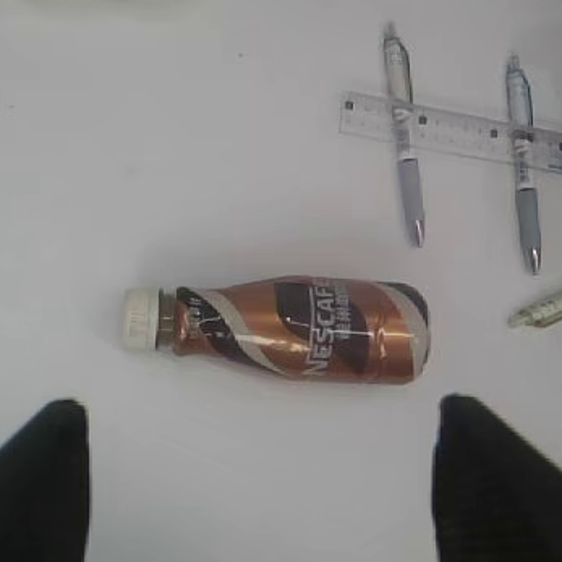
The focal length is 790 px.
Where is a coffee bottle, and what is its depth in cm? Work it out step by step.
Location: (289, 329)
Edges: (123, 315), (430, 337)
Size in the image = √((430 - 123)² + (337 - 315)²) = 308 px
Real size ≈ 16.3 cm
Distance from the camera = focal length × real size / size in the image = 790 × 16.3 / 308 = 41.8 cm
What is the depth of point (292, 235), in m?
0.479
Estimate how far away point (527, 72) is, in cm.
54.3
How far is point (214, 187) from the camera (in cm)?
47.4
